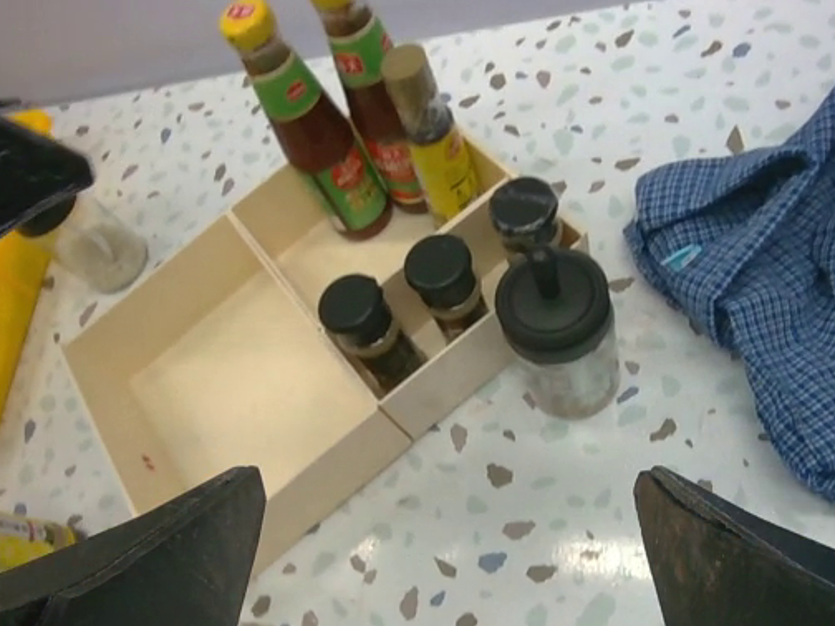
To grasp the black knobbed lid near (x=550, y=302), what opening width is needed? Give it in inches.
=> 2.4 in
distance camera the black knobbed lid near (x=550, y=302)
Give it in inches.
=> 13.7 in
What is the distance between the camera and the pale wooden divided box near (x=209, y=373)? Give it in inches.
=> 21.1 in
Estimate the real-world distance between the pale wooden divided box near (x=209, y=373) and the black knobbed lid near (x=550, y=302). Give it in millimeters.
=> 316 mm
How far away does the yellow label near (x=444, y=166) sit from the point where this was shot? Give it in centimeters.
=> 43.9 cm
